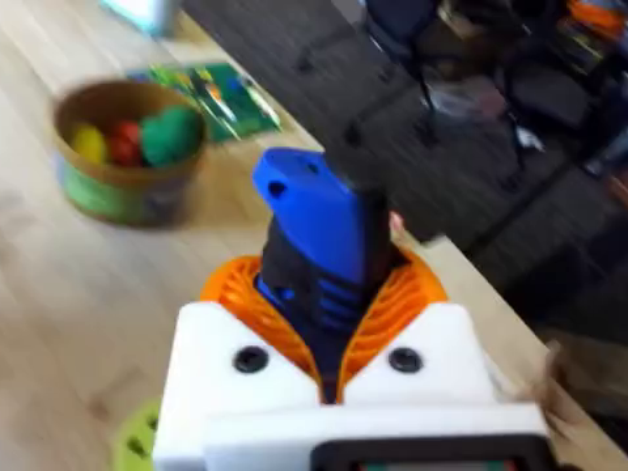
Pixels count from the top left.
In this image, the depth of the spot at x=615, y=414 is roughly 5.3 feet.
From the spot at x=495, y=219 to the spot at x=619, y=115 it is 3.4 feet.
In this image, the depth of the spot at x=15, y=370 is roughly 1.2 feet.
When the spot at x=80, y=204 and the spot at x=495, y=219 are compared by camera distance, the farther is the spot at x=495, y=219.
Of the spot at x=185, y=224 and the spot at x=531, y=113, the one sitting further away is the spot at x=531, y=113.
